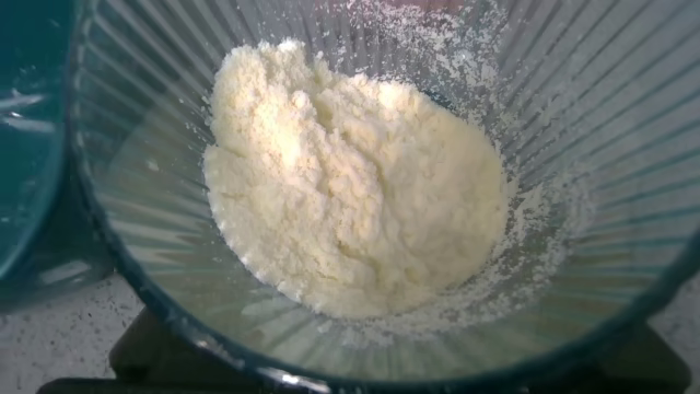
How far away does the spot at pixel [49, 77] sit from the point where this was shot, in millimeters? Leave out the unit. 237
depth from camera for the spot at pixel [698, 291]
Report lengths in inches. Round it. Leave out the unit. 6
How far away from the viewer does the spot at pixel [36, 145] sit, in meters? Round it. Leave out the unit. 0.24
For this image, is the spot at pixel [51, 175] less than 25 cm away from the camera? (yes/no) yes
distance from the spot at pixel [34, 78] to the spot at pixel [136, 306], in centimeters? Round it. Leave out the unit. 18
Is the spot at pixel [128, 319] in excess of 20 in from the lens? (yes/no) no
